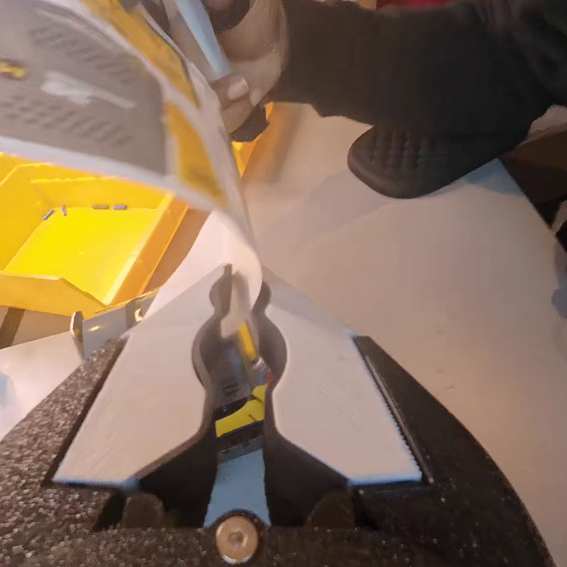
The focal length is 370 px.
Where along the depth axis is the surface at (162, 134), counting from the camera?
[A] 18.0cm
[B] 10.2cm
B
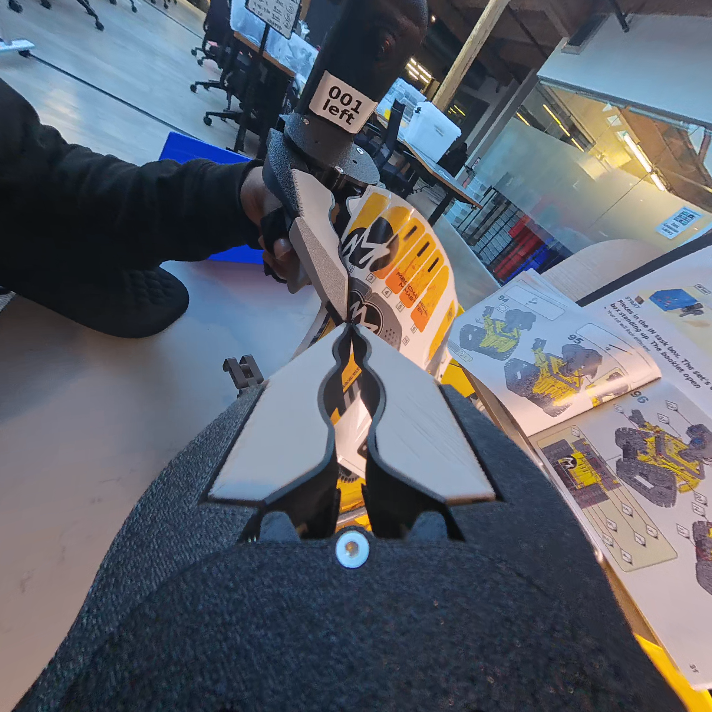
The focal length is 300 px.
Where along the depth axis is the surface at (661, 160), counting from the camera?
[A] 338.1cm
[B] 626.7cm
A
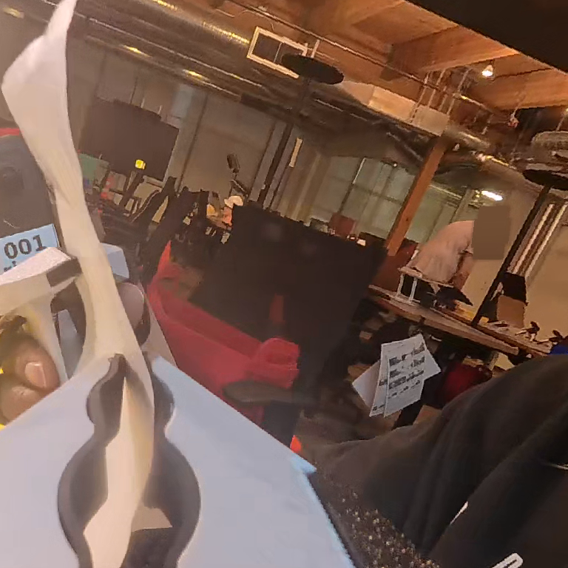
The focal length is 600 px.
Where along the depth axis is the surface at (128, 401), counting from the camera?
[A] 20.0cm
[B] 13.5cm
B
